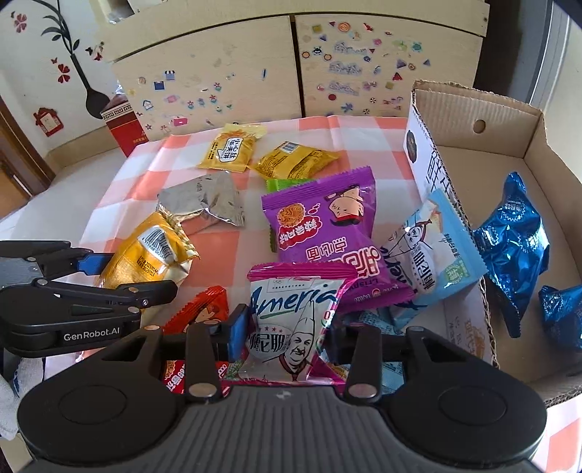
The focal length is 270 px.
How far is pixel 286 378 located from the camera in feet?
0.340

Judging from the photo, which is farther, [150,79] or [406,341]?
[150,79]

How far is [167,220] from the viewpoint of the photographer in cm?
19.2

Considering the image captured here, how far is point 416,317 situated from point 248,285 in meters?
0.132

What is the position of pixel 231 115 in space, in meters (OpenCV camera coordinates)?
(-0.078, -0.197, 0.362)

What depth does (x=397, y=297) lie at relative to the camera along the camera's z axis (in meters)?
0.155

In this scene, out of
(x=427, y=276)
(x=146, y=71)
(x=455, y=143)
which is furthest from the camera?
(x=146, y=71)

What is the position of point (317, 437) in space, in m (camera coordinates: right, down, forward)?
(0.006, 0.036, 0.043)

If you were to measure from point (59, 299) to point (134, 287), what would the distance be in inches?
2.11

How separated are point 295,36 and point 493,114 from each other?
256mm

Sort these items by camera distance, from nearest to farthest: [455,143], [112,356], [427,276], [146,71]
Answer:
[112,356] < [427,276] < [455,143] < [146,71]

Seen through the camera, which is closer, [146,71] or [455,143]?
[455,143]

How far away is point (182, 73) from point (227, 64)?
0.067 meters

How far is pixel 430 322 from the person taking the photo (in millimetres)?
171

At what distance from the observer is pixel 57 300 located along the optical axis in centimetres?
10.2

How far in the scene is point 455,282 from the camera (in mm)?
133

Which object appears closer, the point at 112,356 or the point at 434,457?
the point at 434,457

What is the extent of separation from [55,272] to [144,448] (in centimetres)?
18.4

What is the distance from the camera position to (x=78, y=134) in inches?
33.14

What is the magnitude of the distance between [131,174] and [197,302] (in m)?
0.258

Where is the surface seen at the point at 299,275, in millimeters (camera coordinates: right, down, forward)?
(7, 13, 132)

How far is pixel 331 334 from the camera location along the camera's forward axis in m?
0.102

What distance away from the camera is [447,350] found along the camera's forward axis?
0.070m
